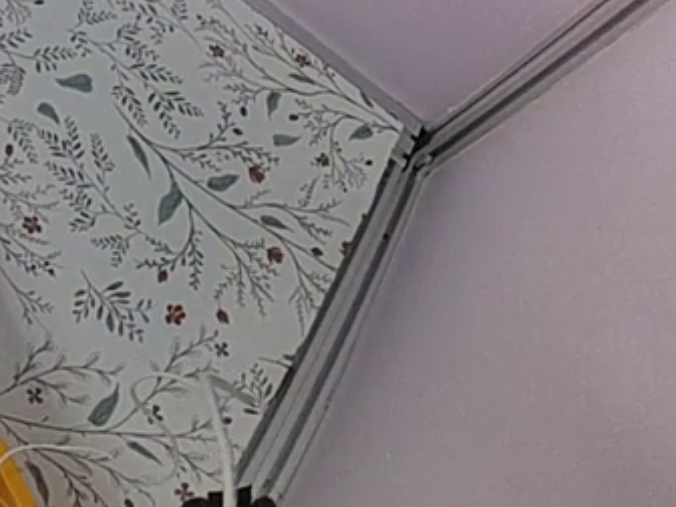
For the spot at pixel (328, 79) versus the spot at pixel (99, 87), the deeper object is the spot at pixel (328, 79).
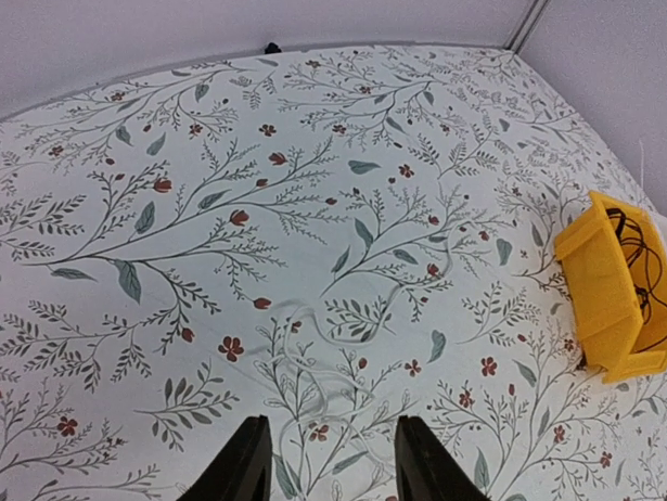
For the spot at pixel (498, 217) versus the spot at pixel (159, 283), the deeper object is the spot at pixel (498, 217).
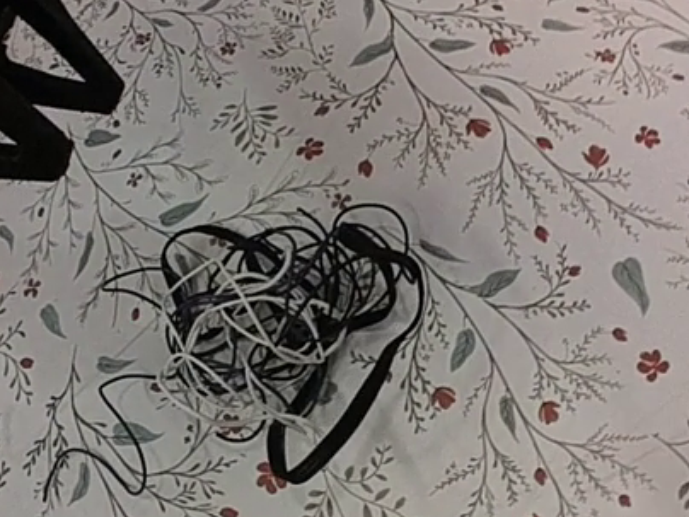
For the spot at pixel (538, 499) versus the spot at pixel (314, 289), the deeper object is the spot at pixel (314, 289).
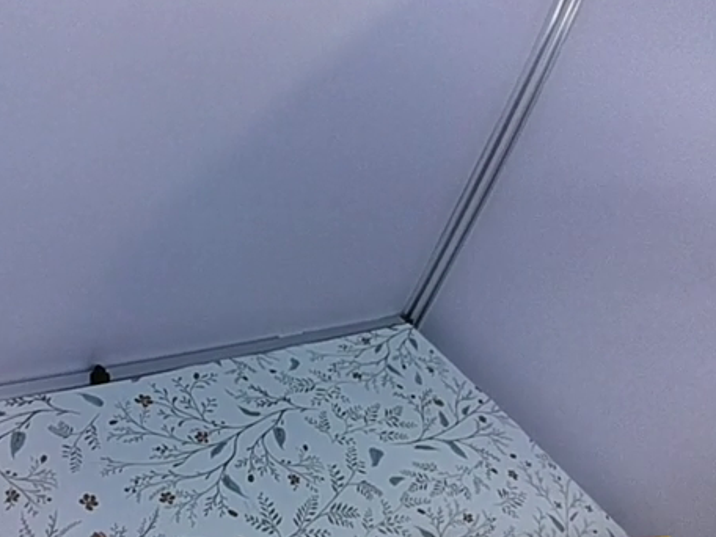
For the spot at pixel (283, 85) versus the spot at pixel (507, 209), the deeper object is the spot at pixel (507, 209).
